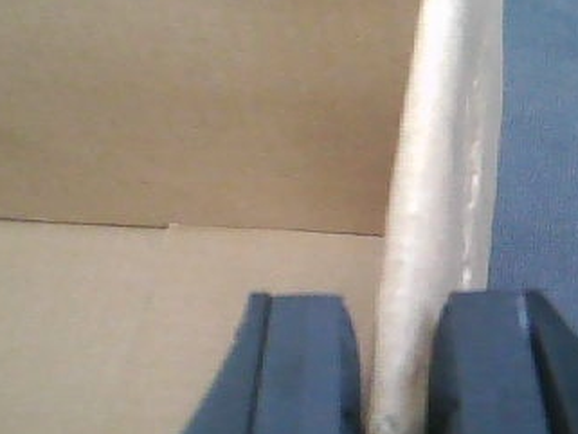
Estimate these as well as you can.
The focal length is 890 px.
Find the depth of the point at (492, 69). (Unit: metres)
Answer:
0.197 metres
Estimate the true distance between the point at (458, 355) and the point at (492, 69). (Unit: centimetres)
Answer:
11.7 centimetres
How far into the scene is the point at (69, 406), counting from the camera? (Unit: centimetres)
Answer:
35.0 centimetres
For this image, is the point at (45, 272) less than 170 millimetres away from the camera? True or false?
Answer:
false
